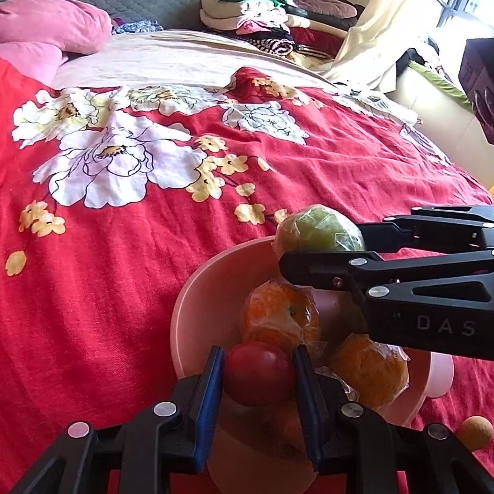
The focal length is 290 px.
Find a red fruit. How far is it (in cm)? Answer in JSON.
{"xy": [257, 373], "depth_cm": 10.7}
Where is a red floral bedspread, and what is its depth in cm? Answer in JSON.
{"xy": [23, 292], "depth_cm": 12.0}
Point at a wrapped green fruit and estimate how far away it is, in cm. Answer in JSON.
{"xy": [318, 232], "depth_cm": 14.1}
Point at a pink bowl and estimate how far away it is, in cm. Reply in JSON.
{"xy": [206, 292], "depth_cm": 14.5}
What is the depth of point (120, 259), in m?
0.151
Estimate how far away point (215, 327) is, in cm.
14.2
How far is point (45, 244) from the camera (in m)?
0.139
